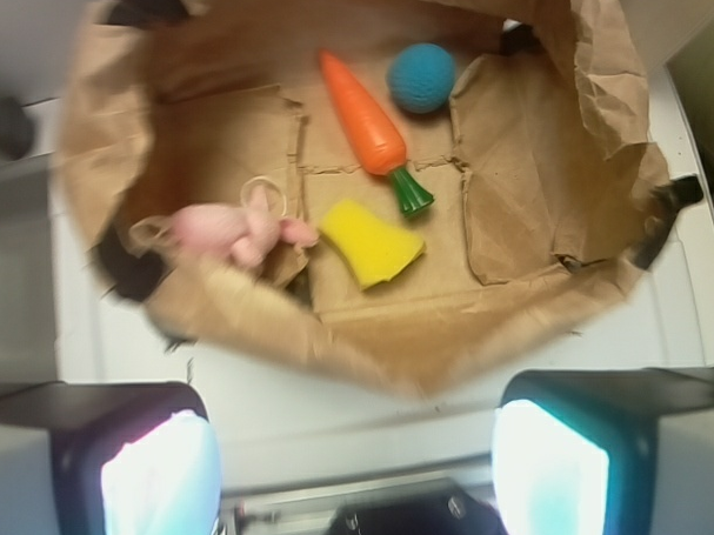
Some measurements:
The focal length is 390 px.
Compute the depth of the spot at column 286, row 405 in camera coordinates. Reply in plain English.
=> The spot at column 286, row 405 has a depth from the camera of 237 mm.
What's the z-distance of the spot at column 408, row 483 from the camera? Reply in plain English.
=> The spot at column 408, row 483 has a depth from the camera of 231 mm.
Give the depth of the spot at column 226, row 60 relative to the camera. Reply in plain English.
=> The distance between the lens and the spot at column 226, row 60 is 247 mm.
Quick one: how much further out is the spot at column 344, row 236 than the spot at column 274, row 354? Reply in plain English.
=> The camera's distance to the spot at column 344, row 236 is greater than its distance to the spot at column 274, row 354 by 100 mm.
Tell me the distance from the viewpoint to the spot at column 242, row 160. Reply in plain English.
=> The estimated depth of the spot at column 242, row 160 from the camera is 251 mm.
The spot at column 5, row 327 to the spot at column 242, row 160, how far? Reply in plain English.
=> Going straight from the spot at column 5, row 327 to the spot at column 242, row 160 covers 256 mm.
